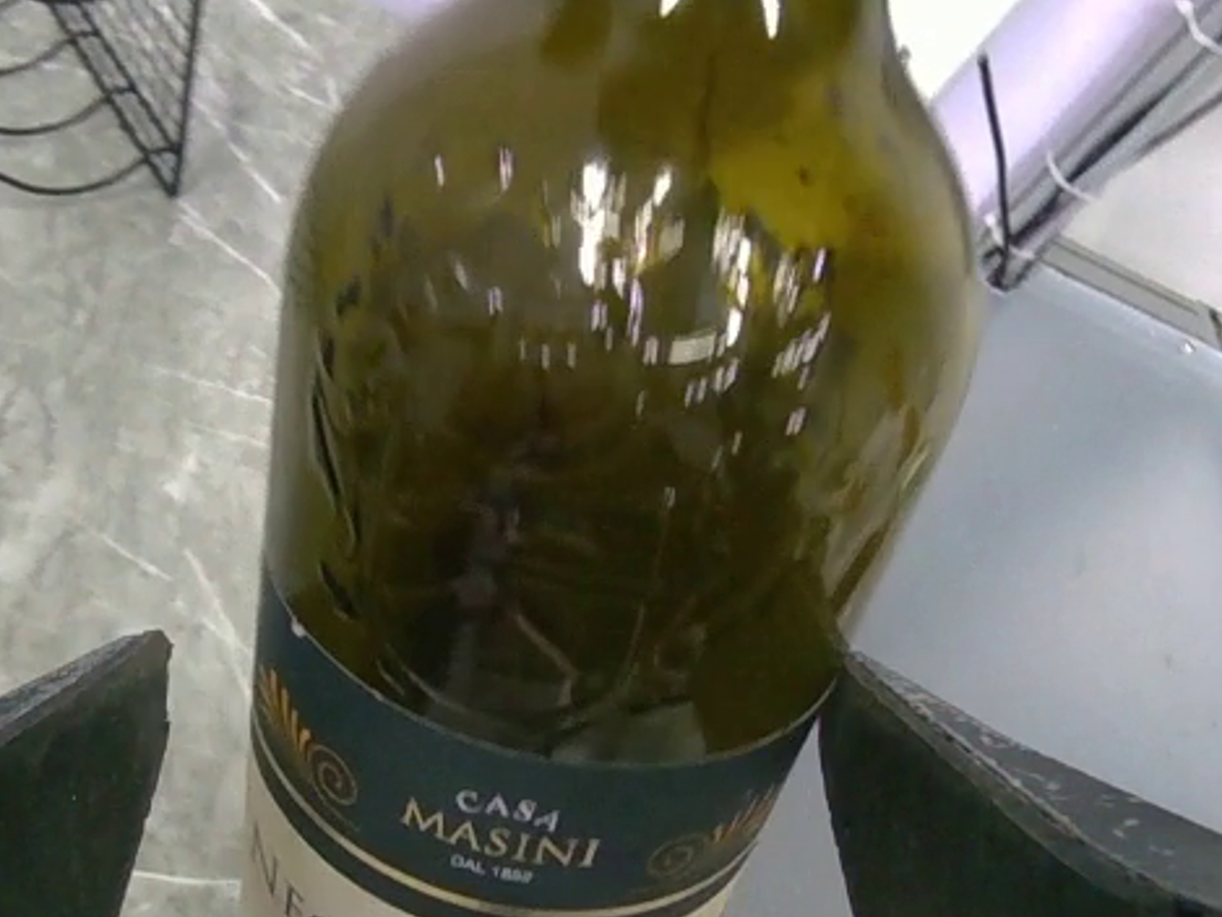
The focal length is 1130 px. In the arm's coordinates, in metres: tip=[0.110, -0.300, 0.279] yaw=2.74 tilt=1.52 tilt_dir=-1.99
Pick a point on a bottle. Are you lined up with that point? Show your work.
Bottle: at (634, 293)
Spot straight below the gripper: (490, 668)
Gap right in the picture ≈ -0.011 m (as if seen from straight overhead; perspective puts the point's pixel right of the landing spot)
Gap up in the picture ≈ -0.003 m
Picture right, in the arm's axes = (cos(yaw), sin(yaw)) = (cos(2.74), sin(2.74)) = (-0.920, 0.391)
Picture up, in the arm's axes = (-sin(yaw), cos(yaw)) = (-0.391, -0.920)
Move = gap right × picture right + gap up × picture up = -0.011 × (-0.920, 0.391) + (-0.003) × (-0.391, -0.920) = (0.011, -0.002) m
Goal = tip + move = (0.110, -0.300) + (0.011, -0.002) = (0.121, -0.302) m
Distance to move = √(0.011² + (-0.002)²) = 0.011 m
Lined up (within 0.02 m)? 0.011 < 0.02, so yes
